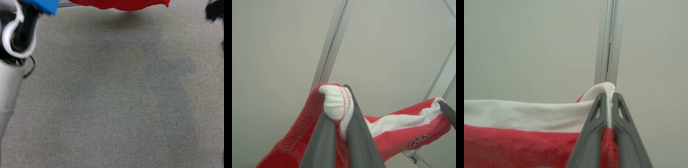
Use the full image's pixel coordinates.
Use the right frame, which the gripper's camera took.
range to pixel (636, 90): 0.461 meters
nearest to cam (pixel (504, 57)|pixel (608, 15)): Pixel (608, 15)
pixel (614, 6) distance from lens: 0.458 meters
